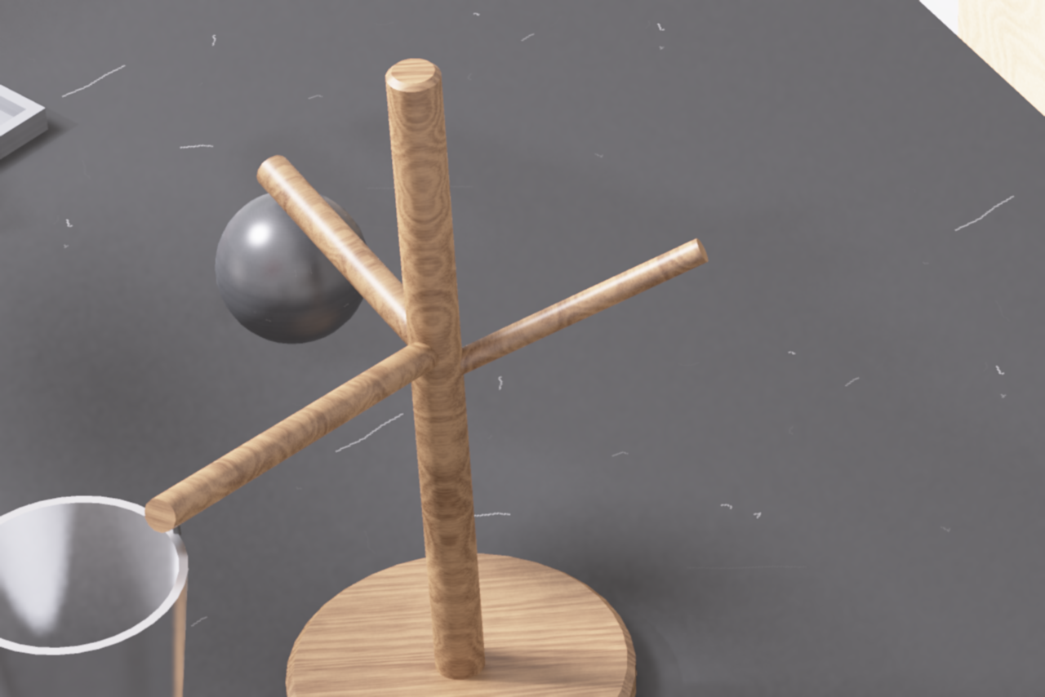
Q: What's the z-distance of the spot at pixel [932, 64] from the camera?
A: about 1.96 m
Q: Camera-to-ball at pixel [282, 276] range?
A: about 1.61 m
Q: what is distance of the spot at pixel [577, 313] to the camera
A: about 1.54 m
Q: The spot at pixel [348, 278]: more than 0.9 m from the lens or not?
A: yes
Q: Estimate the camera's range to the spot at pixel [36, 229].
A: about 1.89 m
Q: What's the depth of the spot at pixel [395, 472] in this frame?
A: about 1.75 m
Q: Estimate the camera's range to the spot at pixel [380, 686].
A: about 1.63 m
